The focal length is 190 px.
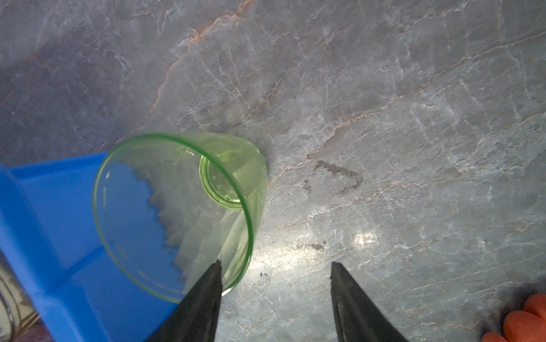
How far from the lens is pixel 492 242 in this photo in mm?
158

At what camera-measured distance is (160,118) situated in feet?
0.586

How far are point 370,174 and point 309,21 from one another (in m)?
0.121

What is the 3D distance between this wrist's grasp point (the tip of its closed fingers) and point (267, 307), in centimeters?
14.9

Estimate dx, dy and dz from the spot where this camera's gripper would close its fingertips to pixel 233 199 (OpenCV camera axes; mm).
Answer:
(-40, -19, 90)

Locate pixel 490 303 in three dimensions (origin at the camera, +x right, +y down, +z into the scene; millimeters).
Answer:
(190, 115, 170)

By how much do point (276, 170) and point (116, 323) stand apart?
0.152 meters

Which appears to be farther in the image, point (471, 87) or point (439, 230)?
point (439, 230)

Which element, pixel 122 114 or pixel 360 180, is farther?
pixel 122 114

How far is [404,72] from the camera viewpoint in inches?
5.53

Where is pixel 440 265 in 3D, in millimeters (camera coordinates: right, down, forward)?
(144, 83, 169)

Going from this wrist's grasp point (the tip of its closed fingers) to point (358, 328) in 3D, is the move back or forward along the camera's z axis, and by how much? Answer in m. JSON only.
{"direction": "back", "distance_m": 0.030}

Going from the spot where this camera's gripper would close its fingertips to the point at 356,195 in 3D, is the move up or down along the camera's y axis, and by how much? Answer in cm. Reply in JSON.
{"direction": "up", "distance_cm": 2.5}

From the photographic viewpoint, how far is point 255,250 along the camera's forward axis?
0.195 metres

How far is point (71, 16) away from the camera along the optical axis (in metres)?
0.170

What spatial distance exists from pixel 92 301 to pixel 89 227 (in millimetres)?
45

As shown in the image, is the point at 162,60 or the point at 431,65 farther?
the point at 162,60

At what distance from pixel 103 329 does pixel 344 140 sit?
204 millimetres

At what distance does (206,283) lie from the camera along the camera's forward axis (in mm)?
77

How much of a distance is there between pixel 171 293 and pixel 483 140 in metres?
0.227

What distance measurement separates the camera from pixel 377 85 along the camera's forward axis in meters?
0.145

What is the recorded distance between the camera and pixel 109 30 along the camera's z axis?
168 mm

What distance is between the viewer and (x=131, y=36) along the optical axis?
16.6cm

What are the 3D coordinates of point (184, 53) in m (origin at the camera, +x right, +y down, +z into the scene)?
(-0.077, -0.087, 0.162)

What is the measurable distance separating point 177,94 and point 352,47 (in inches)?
5.85
